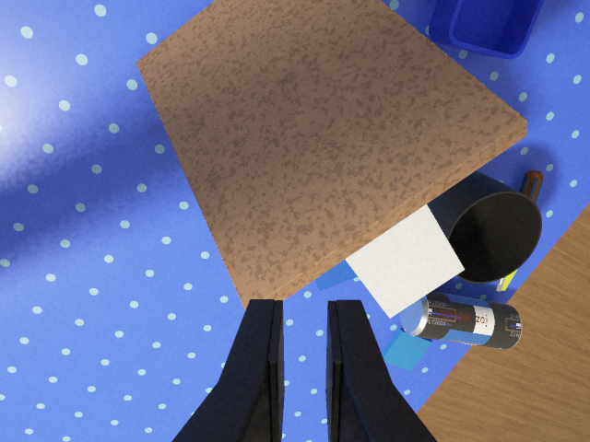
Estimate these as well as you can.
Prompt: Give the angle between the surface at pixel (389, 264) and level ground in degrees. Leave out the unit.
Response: 0

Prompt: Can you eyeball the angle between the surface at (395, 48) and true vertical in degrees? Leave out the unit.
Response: 29

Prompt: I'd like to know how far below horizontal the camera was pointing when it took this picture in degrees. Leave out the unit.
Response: 63

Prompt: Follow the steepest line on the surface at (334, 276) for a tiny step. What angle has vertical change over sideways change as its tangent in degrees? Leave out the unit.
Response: 0

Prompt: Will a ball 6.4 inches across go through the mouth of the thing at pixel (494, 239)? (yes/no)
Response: no

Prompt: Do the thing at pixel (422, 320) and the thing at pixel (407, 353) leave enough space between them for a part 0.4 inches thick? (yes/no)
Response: yes

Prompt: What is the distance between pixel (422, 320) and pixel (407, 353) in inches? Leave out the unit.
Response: 3.7

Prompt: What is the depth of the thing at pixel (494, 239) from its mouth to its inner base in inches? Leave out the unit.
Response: 2.8

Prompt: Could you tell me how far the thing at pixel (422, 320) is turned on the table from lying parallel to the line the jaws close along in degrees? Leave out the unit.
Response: 18

